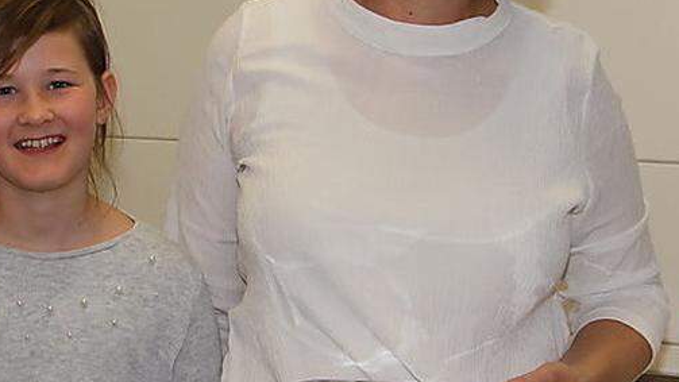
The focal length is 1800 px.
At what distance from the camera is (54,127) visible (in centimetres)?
167

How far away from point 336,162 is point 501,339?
22cm

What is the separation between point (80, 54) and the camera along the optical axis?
171 centimetres

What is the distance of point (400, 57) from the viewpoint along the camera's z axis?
1.71 meters

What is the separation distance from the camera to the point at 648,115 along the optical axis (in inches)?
93.5

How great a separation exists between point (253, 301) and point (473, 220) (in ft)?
0.72

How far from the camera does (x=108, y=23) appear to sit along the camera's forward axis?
2.75m

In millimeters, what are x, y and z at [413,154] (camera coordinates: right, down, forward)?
(68, -33, 1663)

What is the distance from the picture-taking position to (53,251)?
67.4 inches

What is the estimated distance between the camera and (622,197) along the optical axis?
1.77 meters

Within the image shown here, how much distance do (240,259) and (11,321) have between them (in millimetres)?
238

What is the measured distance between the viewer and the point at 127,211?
276 cm

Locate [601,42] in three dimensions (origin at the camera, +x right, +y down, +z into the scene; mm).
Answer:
(341, -194, 2393)

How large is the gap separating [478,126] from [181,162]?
317 mm

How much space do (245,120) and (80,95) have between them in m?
0.16

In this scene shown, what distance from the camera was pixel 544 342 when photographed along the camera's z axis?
1702 millimetres

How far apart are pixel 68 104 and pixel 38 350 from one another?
0.23 m

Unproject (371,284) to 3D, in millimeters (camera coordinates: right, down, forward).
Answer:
(29, 84, 1629)
